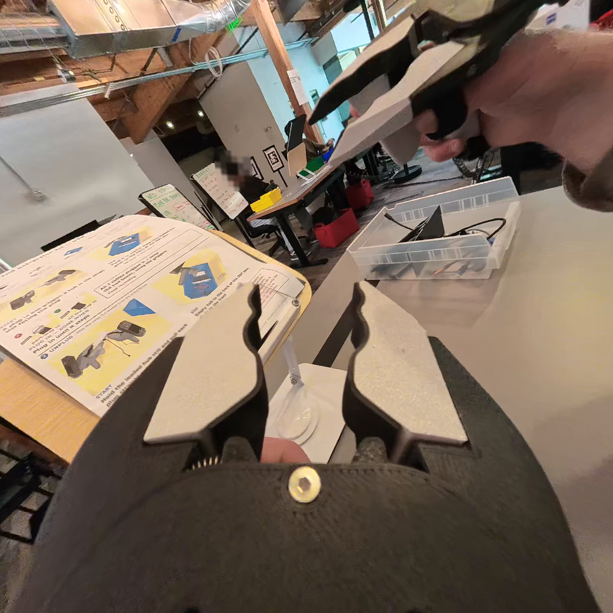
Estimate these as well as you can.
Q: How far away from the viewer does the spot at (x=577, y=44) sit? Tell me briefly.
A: Somewhere near 0.6 ft.
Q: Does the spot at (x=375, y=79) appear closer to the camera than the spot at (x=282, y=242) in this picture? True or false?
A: true
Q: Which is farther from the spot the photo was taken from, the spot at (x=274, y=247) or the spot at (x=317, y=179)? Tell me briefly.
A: the spot at (x=274, y=247)
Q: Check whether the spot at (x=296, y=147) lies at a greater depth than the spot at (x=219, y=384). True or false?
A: true
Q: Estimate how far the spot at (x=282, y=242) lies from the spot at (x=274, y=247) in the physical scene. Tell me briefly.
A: I'd say 0.4 ft.
